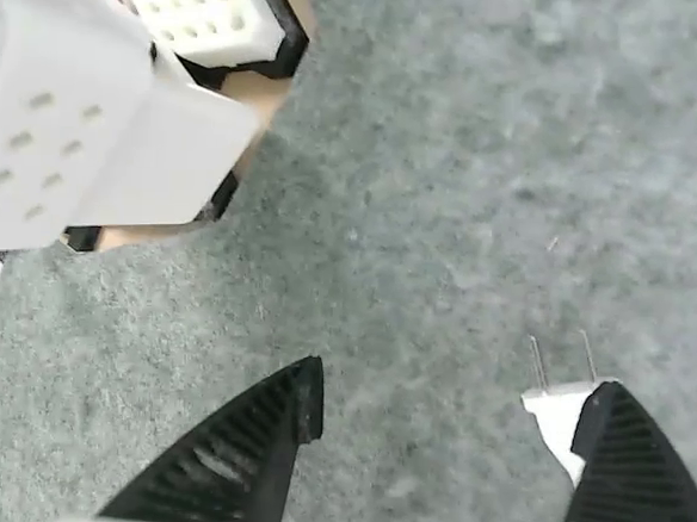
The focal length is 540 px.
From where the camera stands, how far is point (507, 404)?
15.8cm

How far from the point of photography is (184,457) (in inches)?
3.54

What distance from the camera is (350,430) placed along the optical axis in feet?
0.58

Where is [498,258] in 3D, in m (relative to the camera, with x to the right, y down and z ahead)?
(0.043, -0.001, 0.153)

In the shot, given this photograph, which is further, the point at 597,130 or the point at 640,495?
the point at 597,130

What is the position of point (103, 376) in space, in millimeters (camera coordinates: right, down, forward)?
(-96, 45, 212)

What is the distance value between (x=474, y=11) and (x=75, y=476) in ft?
0.75

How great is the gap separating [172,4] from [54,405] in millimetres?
164

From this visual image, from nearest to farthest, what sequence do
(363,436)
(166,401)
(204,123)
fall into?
(204,123)
(363,436)
(166,401)

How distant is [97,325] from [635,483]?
190 millimetres

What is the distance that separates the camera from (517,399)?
0.516 feet

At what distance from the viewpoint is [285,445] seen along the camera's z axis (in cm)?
10.6

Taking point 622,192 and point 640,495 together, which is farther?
point 622,192

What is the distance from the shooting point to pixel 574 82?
14.0 cm

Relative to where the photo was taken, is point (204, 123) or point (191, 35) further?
point (191, 35)

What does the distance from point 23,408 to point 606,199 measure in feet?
0.78

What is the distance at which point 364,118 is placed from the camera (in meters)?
0.16

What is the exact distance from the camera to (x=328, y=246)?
17.1 cm

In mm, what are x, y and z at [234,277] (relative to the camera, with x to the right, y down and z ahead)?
(-39, 6, 185)

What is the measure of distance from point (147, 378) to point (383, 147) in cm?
12.5

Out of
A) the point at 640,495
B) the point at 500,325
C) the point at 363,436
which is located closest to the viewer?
the point at 640,495

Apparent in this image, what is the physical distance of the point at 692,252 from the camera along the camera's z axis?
0.14 meters

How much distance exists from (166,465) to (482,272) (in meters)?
0.10
